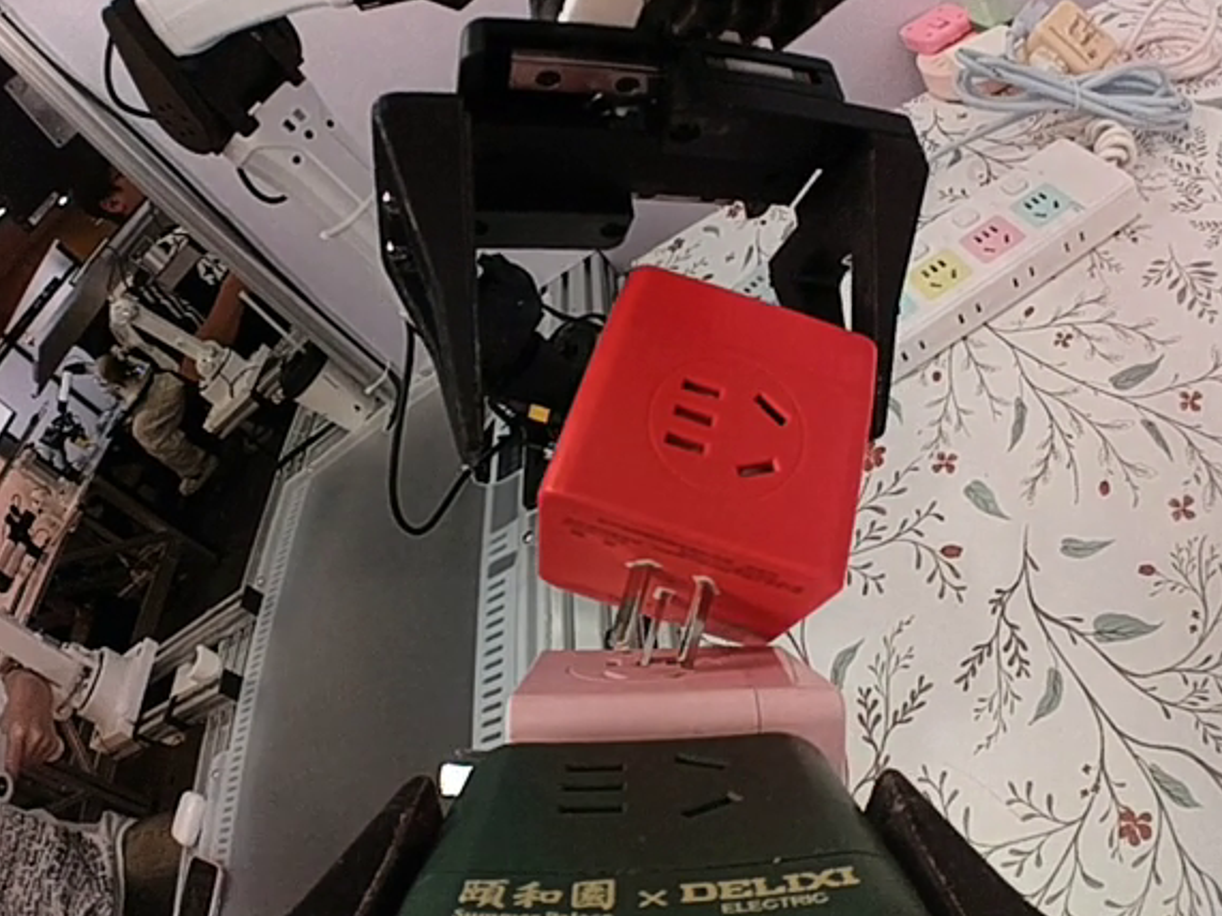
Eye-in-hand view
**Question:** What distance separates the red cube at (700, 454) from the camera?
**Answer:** 13.4 centimeters.

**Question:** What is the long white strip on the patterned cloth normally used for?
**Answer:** Powering several electrical devices

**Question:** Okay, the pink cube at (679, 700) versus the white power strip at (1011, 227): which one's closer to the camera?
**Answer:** The pink cube.

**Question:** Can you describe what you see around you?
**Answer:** A dark green cube-shaped socket adapter is close to me at the bottom of the view, with a pink one behind it and a red one with metal prongs above, near a black gripper. To the right is a white cloth with a floral pattern, holding a white power strip and some bundled cables. On the left are a grey surface and a cluttered workspace with white robot arms and people in the background.

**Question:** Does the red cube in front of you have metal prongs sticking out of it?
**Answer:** Yes, metal prongs stick out of its underside.

